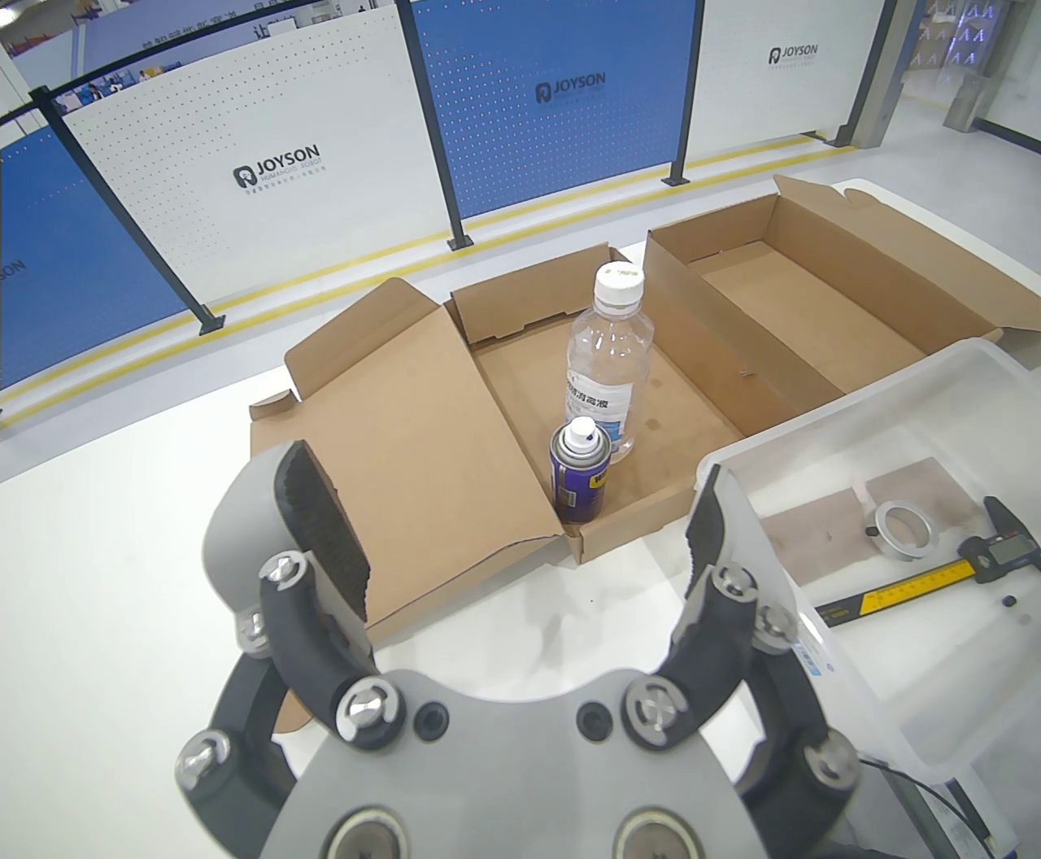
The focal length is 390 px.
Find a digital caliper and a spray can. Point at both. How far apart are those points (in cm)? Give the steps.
Digital caliper: at (919, 582), depth ≈ 27.3 cm
Spray can: at (578, 476), depth ≈ 27.5 cm
Offset across the image ≈ 27.8 cm
Depth offset = 27.5 - 27.3 = 0.2 cm
Total distance = √(offset across the image² + depth offset²) = √(27.8² + 0.2²) = 27.8 cm
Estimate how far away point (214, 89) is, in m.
1.448
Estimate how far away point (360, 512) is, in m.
0.346
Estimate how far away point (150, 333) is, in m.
2.048
